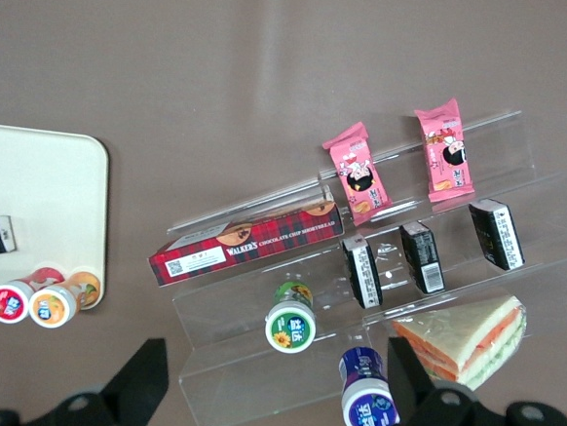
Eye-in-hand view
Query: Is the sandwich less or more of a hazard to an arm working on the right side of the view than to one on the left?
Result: More.
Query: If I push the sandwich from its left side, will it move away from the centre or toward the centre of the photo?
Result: Away from the centre.
